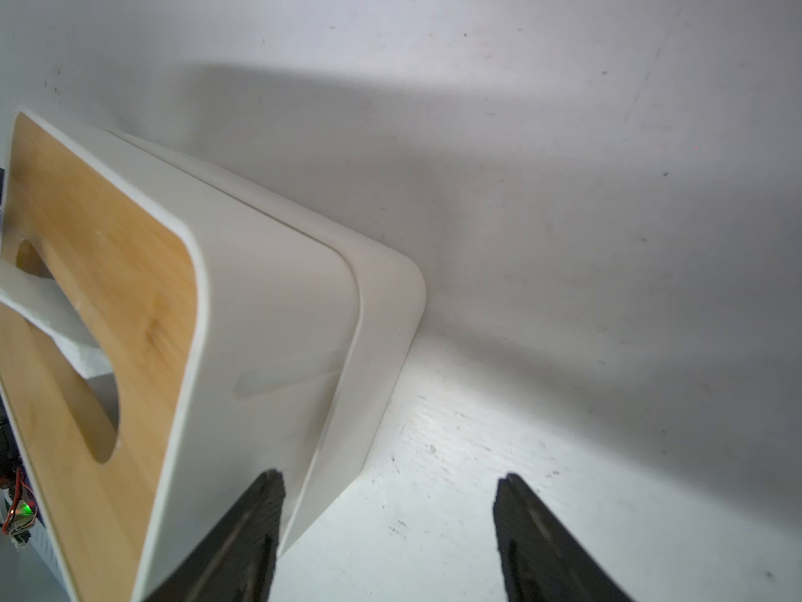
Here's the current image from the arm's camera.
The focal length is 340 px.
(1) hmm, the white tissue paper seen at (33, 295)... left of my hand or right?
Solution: That's left.
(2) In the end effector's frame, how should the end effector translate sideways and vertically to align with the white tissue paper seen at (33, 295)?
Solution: It's 5.6 in to the left and 1.1 in up.
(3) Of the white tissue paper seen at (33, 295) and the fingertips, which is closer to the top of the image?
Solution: The white tissue paper seen at (33, 295) is nearer the top of the image than the fingertips.
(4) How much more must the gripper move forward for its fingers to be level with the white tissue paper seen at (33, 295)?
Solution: Approx. 2.4 in.
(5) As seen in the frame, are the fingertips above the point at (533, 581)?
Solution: Yes.
